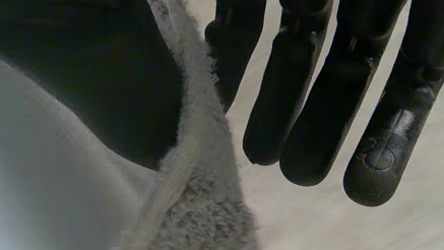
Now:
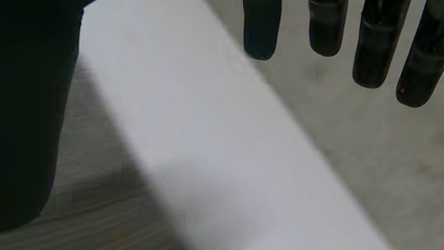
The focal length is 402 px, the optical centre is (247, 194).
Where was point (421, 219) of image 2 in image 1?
out of view
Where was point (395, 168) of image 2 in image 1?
out of view
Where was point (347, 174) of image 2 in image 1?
out of view
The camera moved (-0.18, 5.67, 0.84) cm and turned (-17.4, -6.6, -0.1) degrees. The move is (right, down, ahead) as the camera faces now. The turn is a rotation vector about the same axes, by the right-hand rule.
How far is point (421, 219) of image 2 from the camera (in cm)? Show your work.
In image 1: out of view, so can't triangulate
Depth by eye ≈ 57.6 cm
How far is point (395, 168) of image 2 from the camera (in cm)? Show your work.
In image 1: out of view, so can't triangulate
Depth by eye ≈ 57.1 cm
